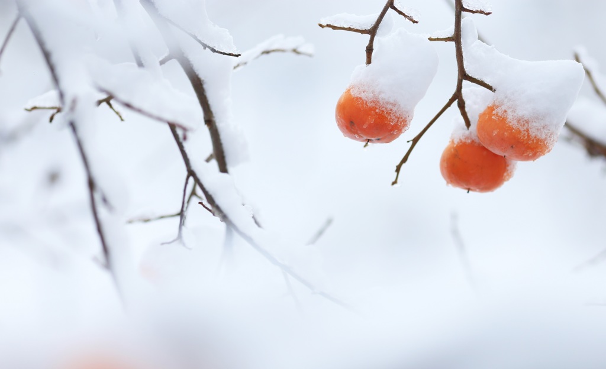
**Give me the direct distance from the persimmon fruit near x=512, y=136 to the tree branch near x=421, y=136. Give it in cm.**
Just about 7.7 cm.

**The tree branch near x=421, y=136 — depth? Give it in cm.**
Looks like 44.1 cm.

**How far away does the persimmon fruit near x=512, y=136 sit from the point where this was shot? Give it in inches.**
About 15.6 in from the camera.

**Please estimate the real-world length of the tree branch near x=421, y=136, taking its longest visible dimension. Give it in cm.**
I'd put the tree branch near x=421, y=136 at 9.4 cm.

